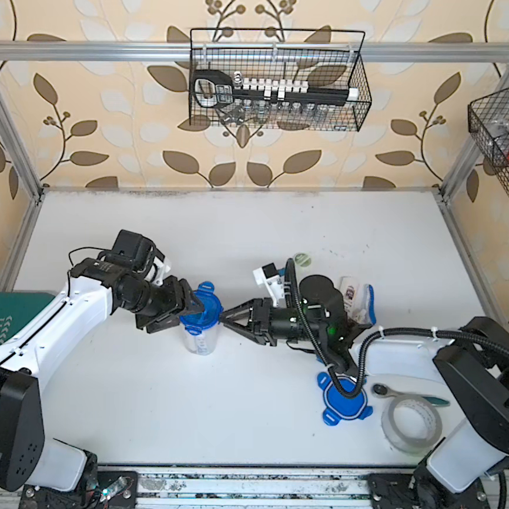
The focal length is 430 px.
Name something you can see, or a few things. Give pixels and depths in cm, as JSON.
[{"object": "left clear toiletry cup", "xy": [203, 344], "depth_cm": 87.1}, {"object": "clear tape roll", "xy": [411, 424], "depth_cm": 83.1}]
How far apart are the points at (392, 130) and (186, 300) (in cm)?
72.2
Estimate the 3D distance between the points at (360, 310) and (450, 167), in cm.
52.9
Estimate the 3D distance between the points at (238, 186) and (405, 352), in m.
0.77
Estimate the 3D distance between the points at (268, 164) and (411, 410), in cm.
68.5
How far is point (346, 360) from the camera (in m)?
0.68
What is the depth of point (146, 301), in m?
0.72
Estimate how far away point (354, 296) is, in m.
0.99
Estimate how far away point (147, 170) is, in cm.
120.6
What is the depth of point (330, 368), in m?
0.68
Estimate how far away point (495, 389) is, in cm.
46.6
